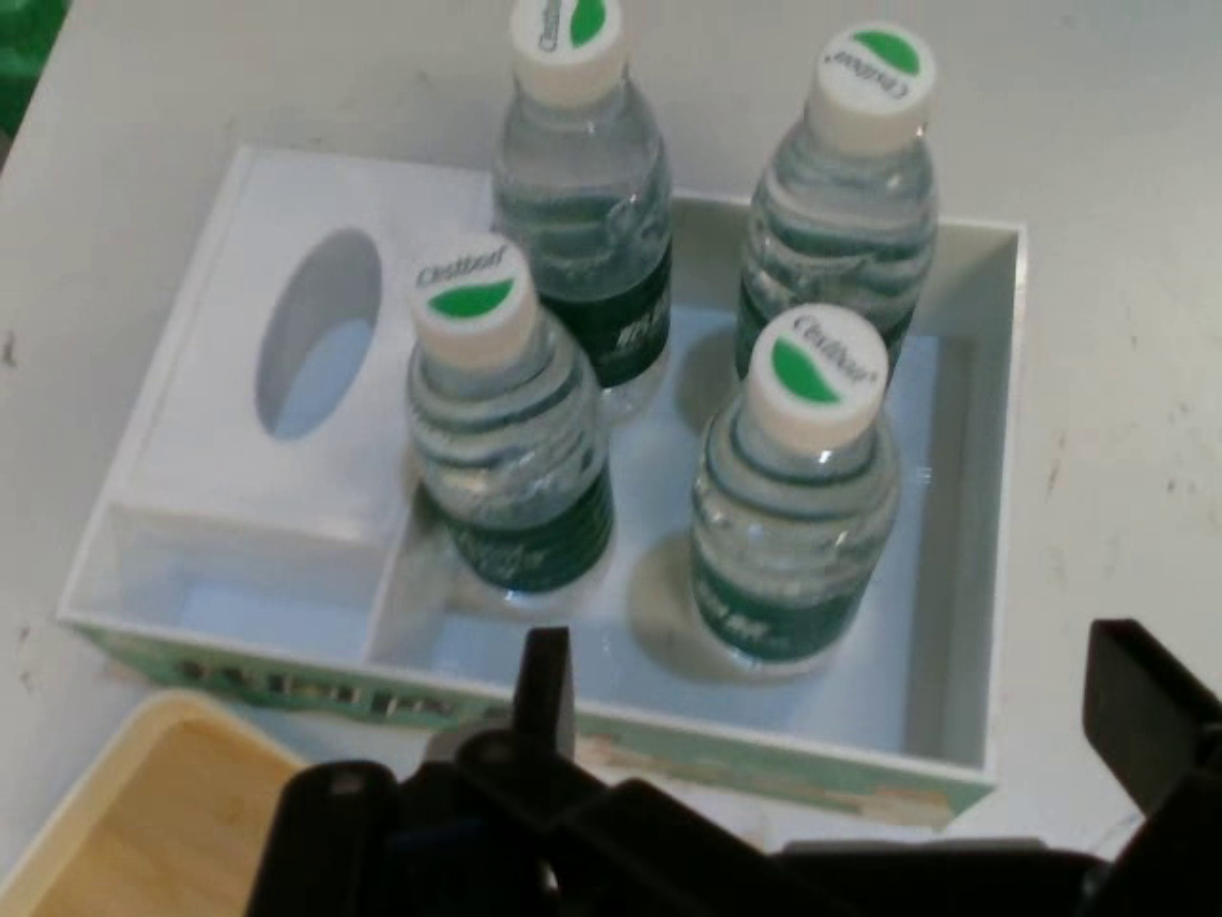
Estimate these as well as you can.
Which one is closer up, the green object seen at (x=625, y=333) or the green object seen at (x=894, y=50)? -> The green object seen at (x=894, y=50).
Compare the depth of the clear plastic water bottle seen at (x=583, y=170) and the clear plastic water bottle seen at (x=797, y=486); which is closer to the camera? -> The clear plastic water bottle seen at (x=797, y=486).
